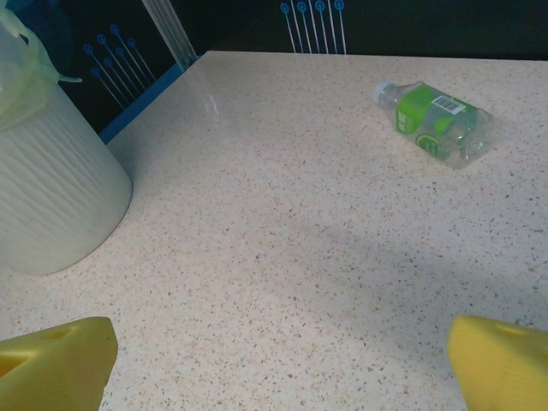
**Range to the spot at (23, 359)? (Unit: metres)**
Somewhere near 0.070 metres.

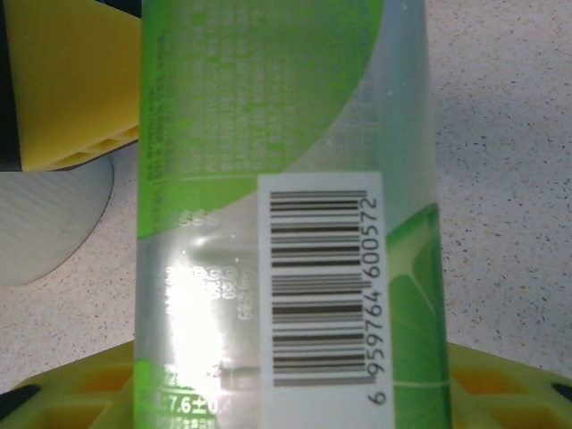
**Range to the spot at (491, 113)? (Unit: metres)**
Somewhere near 0.314 metres.

